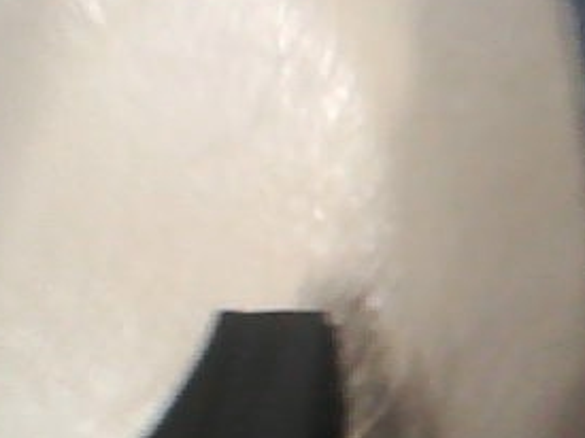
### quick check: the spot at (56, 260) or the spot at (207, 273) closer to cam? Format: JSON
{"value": "spot at (207, 273)"}

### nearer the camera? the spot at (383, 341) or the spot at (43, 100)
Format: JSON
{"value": "spot at (383, 341)"}

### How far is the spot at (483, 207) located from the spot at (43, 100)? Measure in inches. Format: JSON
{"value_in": 4.8}

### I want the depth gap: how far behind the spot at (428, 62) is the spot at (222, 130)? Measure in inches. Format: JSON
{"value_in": 1.9}

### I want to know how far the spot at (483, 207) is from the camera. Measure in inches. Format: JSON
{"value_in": 4.0}

